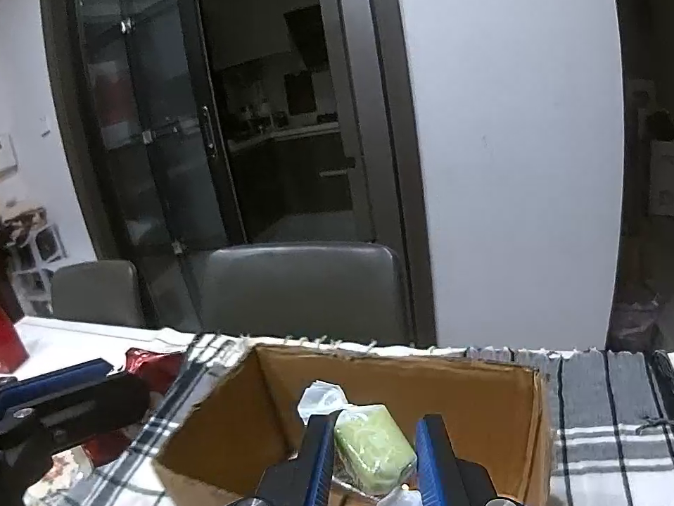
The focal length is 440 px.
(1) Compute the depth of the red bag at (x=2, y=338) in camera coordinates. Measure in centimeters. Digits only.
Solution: 64.3
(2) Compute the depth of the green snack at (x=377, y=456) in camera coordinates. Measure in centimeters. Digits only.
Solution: 11.5
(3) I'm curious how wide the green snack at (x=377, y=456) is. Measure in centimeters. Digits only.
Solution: 1.8
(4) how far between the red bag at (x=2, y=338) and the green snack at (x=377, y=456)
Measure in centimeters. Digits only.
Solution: 92.7
